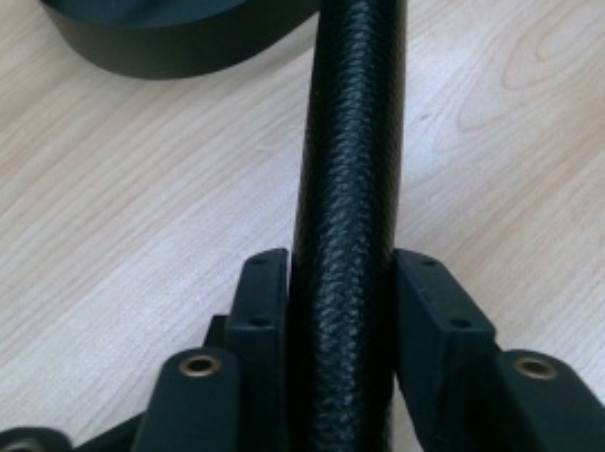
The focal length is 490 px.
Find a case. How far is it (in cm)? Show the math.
Pixel: (348, 215)
Opposite edges: (292, 260), (393, 263)
Size in pixels = sqrt((393 - 292)^2 + (263 - 260)^2) = 101 px
True size: about 2.1 cm
Distance from the camera = focal length * true size / size in pixels = 490 * 2.1 / 101 = 10.2 cm
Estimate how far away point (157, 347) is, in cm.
18.2
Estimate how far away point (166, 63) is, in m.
0.219
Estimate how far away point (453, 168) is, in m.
0.195
